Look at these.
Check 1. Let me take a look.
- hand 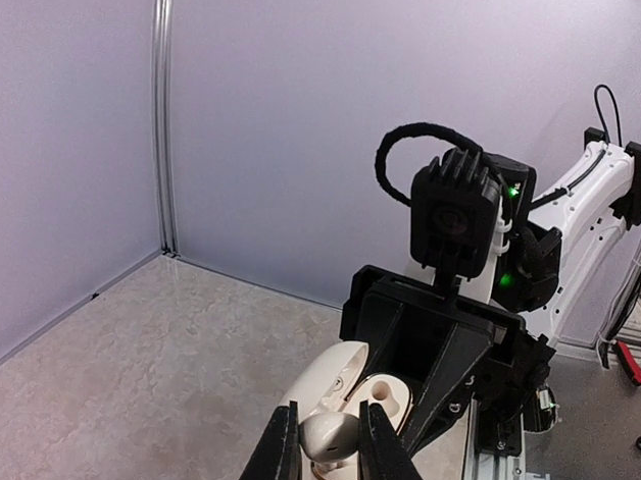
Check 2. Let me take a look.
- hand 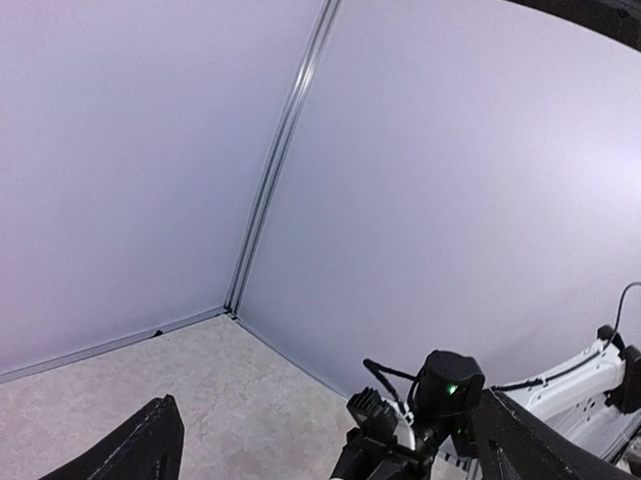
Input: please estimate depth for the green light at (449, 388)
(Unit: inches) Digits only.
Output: 13.4
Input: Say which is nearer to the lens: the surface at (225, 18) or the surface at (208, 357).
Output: surface at (225, 18)
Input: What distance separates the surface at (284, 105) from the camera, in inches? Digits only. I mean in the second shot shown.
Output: 32.0
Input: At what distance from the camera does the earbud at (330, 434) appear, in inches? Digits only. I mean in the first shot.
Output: 3.3
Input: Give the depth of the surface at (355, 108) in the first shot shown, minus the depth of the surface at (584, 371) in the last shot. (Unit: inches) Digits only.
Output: 9.5
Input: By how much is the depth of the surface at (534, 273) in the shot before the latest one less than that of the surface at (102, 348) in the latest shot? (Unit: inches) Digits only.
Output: 14.5
